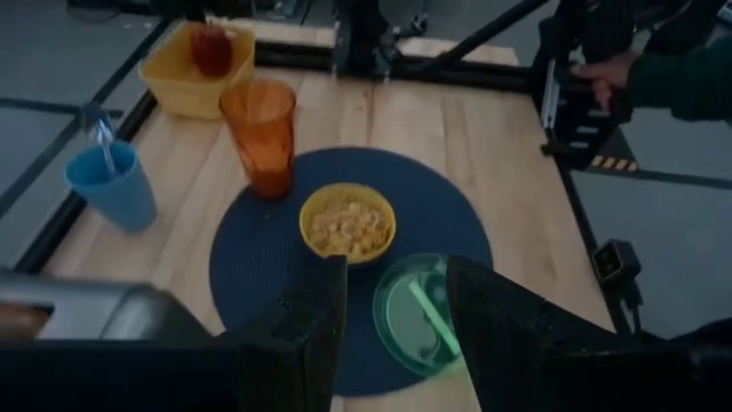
Along the viewing direction, how far away is the blue cup at (114, 188)? -> 428mm
